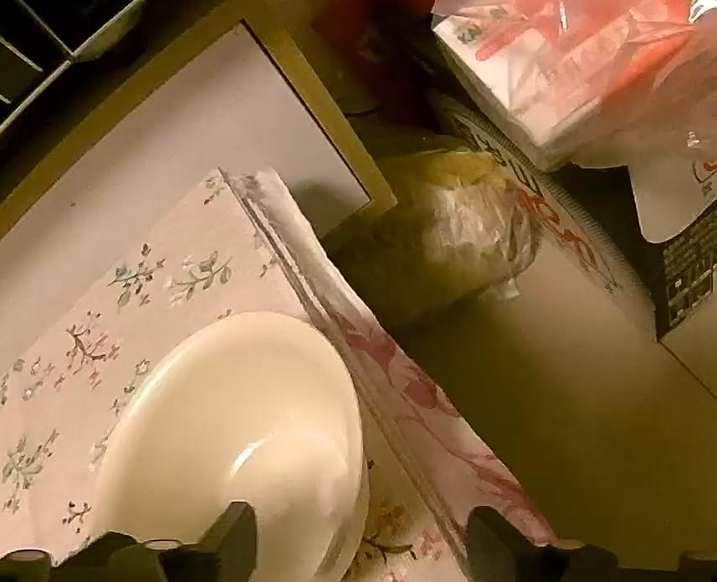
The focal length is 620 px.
**What's the range from the camera to the bowl @ [238, 439]?**
18.6 cm

**Please report the distance between the lens and the cloth @ [47, 439].**
29.9 cm

**I need to know which is nearer the camera, the spot at pixel [148, 568] or the spot at pixel [546, 38].**
the spot at pixel [148, 568]

